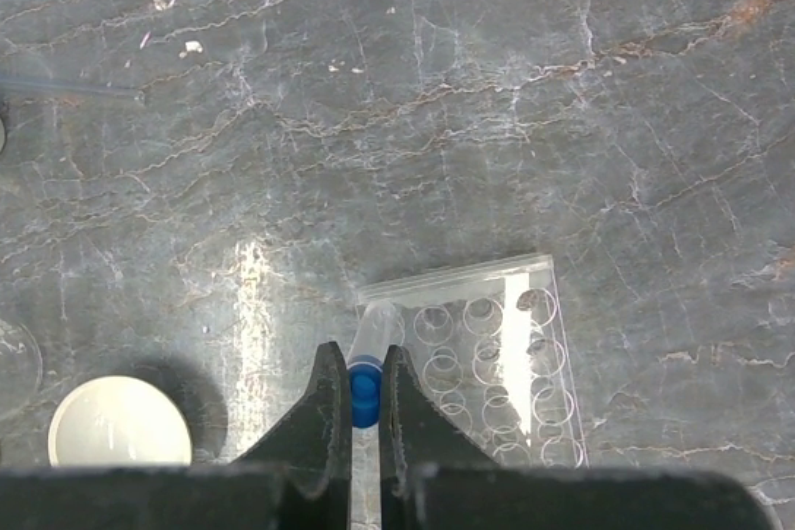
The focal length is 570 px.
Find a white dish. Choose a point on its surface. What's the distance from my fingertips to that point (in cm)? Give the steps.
Where the fingertips would meet: pixel (371, 359), depth ≈ 14.9 cm
White dish: pixel (116, 421), depth ≈ 25.1 cm
Ahead = object depth - fingertip depth = 25.1 - 14.9 = 10.2 cm
Right of the fingertips ≈ -11.4 cm
Down from the fingertips ≈ 4.2 cm
Straight-line distance = √(ahead² + right² + down²) = √(10.2² + (-11.4)² + 4.2²) = 15.9 cm
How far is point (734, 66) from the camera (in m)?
0.227
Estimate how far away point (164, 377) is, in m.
0.264
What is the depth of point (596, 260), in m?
0.238
